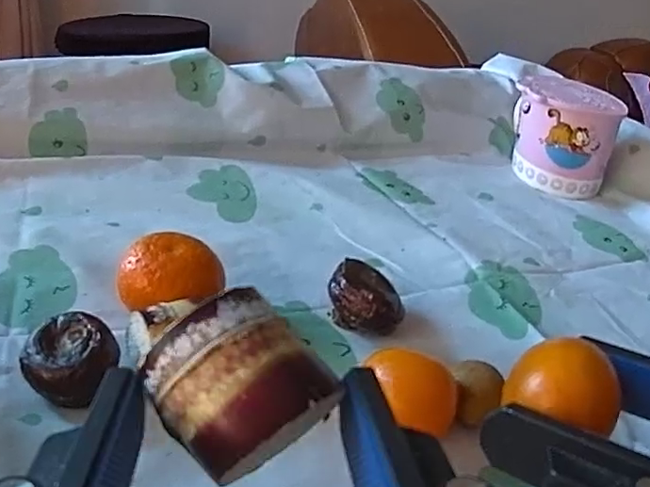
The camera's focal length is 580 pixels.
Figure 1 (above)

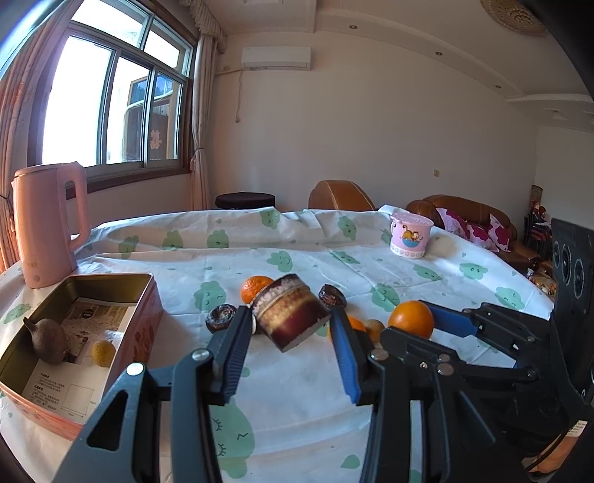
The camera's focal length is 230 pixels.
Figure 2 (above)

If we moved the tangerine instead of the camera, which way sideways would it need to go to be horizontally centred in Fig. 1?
right
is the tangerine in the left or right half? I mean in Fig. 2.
right
